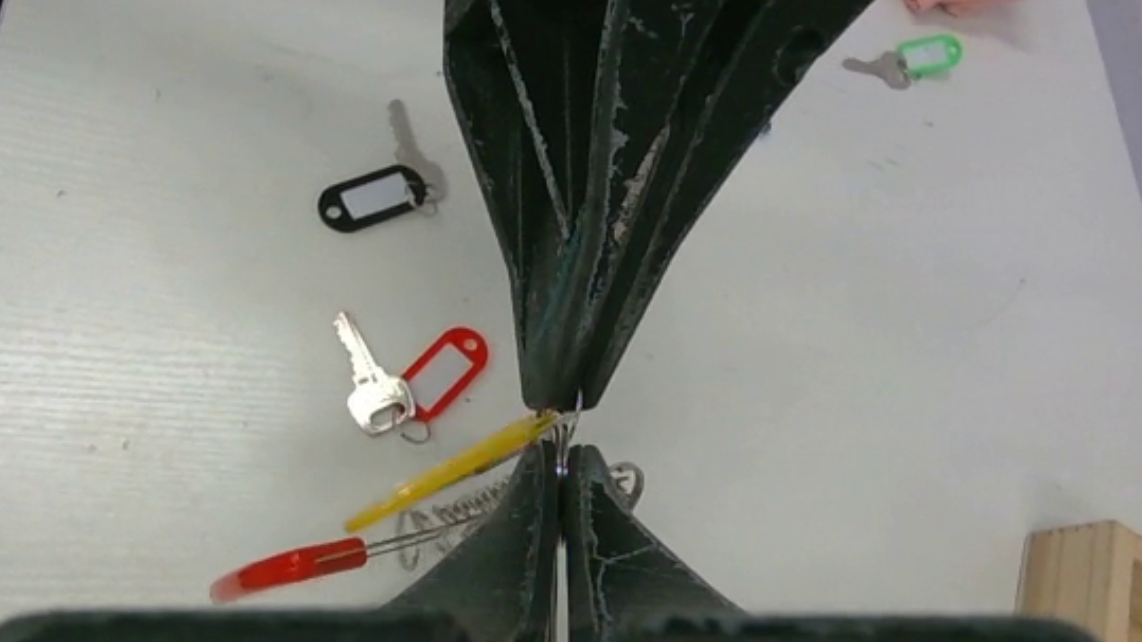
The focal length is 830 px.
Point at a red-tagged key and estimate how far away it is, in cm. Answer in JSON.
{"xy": [445, 369], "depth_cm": 34.2}
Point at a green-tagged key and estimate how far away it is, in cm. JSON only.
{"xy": [931, 56], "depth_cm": 53.5}
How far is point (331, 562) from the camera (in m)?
0.303
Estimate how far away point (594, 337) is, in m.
0.154
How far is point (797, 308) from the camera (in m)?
0.433
